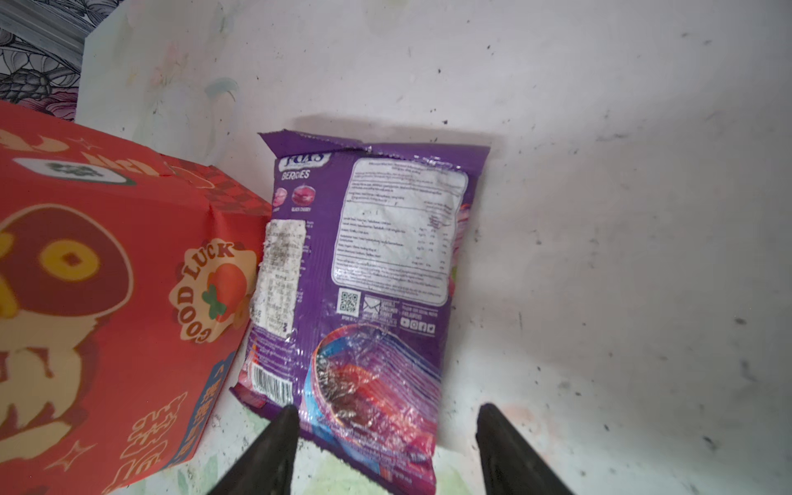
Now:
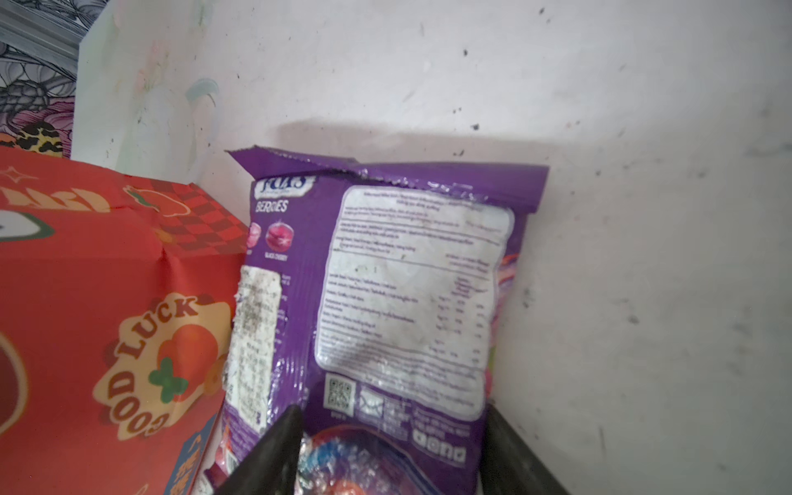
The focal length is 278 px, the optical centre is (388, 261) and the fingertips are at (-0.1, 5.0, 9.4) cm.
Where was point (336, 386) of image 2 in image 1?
[346, 296]
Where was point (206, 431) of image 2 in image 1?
[227, 362]
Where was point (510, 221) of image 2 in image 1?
[465, 181]
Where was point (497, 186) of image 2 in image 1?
[458, 158]
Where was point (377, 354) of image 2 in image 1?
[377, 270]
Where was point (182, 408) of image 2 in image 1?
[219, 329]
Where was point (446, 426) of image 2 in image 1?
[423, 311]
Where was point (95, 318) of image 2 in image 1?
[168, 245]
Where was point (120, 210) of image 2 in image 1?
[167, 177]
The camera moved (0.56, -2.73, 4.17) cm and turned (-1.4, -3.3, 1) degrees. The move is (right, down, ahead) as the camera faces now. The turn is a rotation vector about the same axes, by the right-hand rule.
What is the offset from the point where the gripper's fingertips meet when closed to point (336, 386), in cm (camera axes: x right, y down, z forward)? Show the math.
Same point in image 1: (346, 296)
Lens distortion: small
With the camera's turn undone = (346, 296) rotated by (1.4, 3.3, -1) degrees = (363, 289)
Parallax in y = 289 - 386 = -97 px
Pixels from centre = 289 - 261 = 28 px
Depth = (focal length * move down - pixels from centre * move ahead) / parallax = (278 * (-2.73) - 28 * 4.17) / (-97) = (-758.94 - 116.76) / (-97) = -875.7 / (-97) = 9.0 cm
Right of the camera ~ -1.7 cm
Down from the camera ~ 3.8 cm
Offset = (right, down, depth) - fingertips = (-1.7, 3.8, 9.0) - (-0.1, 5.0, 9.4) = (-1.6, -1.2, -0.4) cm
Between the fingers? maybe
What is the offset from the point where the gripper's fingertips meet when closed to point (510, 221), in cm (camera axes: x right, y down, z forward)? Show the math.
Same point in image 1: (465, 181)
Lens distortion: small, but non-square pixels can throw off triangulation
Depth ~ 8.3 cm
Right of the camera = (x - centre x) * depth / focal length = (510 - 388) * 8.3 / 278 = 3.6 cm
Down from the camera = (y - centre y) * depth / focal length = (221 - 261) * 8.3 / 278 = -1.2 cm
Offset = (right, down, depth) - fingertips = (3.6, -1.2, 8.3) - (-0.1, 5.0, 9.4) = (3.7, -6.2, -1.1) cm
Between the fingers? no
